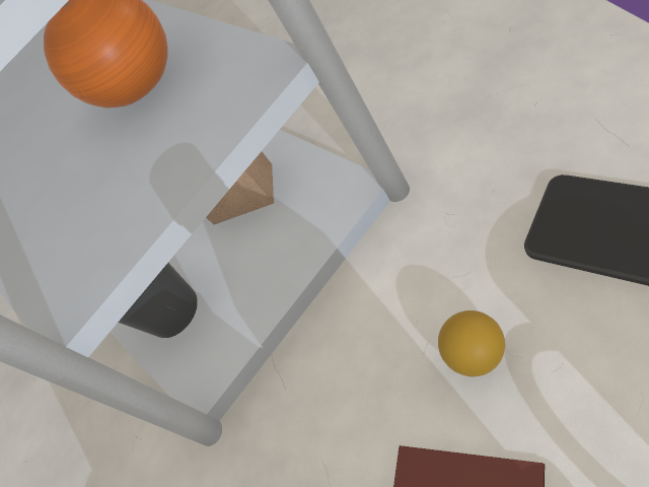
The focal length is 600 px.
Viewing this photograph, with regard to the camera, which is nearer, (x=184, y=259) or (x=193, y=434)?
(x=193, y=434)

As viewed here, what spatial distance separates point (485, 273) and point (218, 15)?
52.5 centimetres

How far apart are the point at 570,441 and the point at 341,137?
1.084 feet

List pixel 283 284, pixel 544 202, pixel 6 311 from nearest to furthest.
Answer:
pixel 544 202, pixel 283 284, pixel 6 311

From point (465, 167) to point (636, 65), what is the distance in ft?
0.499

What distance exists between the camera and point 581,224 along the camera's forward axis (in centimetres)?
41.6

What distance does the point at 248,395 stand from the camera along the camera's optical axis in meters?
0.469

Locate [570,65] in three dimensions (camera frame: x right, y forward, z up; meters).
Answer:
(0.204, 0.499, 0.148)

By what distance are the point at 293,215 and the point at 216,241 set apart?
7.8cm

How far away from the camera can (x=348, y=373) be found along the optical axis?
443 millimetres

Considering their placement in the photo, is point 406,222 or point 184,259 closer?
point 406,222

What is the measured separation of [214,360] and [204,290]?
0.227 ft

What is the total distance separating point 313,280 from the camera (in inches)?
18.85

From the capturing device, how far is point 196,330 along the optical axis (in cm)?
50.1

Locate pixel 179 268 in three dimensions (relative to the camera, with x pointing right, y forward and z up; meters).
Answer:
(-0.131, 0.546, -0.023)

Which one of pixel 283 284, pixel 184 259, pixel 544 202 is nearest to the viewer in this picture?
pixel 544 202

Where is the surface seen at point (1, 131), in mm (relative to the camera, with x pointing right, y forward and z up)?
(-274, 510, 95)

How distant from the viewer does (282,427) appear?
44.3 centimetres

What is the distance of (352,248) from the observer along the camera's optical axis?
0.497 metres

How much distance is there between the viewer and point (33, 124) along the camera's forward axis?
1.616 feet

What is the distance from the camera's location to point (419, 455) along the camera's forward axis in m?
0.388

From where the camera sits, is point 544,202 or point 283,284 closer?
point 544,202

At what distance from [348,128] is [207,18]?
143 millimetres
